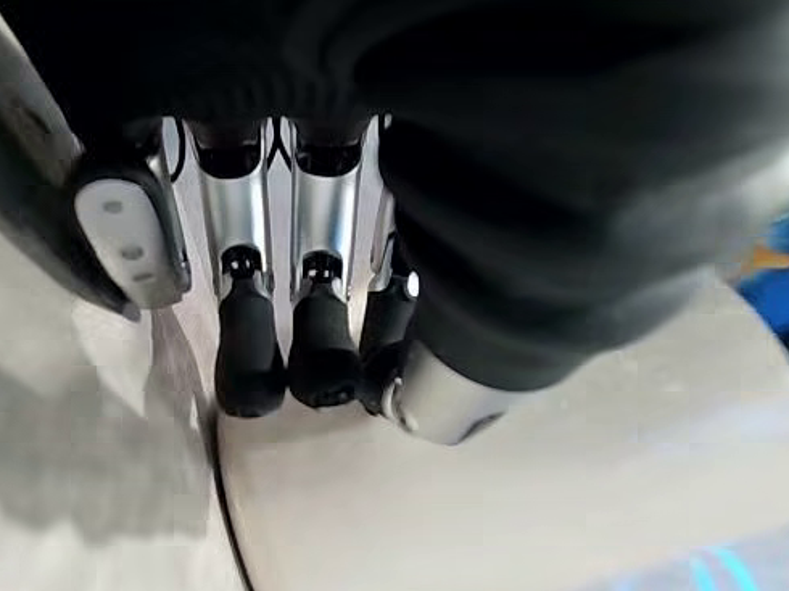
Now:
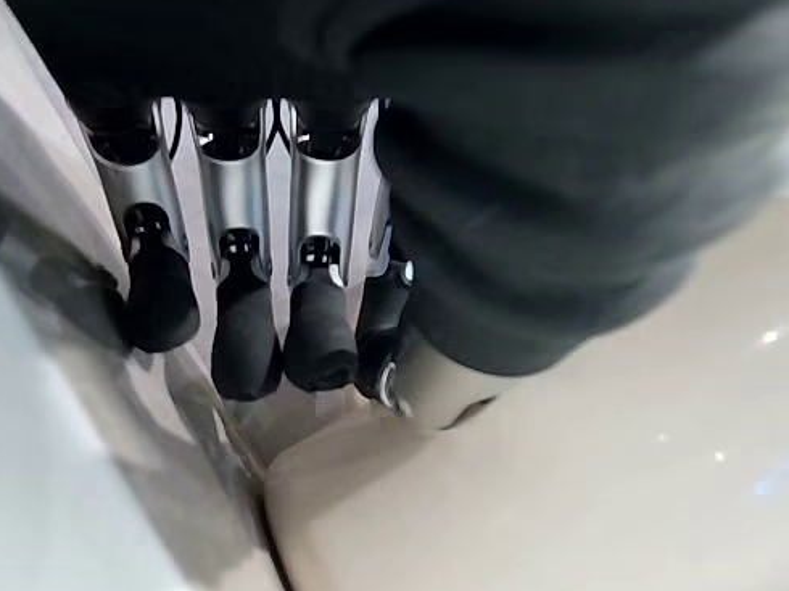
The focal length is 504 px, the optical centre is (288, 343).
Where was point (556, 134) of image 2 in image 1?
on the gripper
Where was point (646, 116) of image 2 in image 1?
on the gripper
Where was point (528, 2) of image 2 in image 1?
on the gripper
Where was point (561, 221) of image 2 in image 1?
on the gripper
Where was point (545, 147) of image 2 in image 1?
on the gripper
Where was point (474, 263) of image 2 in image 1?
on the gripper
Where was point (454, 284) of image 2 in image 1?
on the gripper
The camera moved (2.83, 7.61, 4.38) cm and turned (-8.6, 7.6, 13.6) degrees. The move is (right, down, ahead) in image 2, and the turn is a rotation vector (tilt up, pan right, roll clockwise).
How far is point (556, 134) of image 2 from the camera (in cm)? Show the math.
In image 1: it moves with the camera, so can't triangulate
Depth by eye: about 5.1 cm
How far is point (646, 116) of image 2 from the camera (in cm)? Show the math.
In image 1: it moves with the camera, so can't triangulate
Depth by eye: about 4.5 cm
